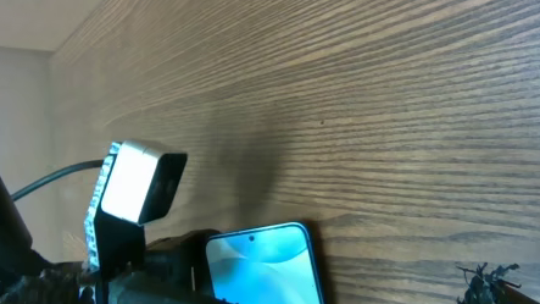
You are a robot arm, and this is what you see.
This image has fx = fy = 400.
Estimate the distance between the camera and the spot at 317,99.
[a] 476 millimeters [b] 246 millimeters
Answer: [b]
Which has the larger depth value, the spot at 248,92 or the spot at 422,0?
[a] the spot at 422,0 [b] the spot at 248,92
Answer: [b]
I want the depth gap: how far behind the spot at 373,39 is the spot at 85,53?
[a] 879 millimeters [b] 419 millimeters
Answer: [b]
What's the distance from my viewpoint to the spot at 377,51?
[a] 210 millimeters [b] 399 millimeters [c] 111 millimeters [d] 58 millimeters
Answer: [a]
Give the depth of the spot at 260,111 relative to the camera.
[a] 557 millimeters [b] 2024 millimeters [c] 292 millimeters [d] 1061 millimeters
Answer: [c]
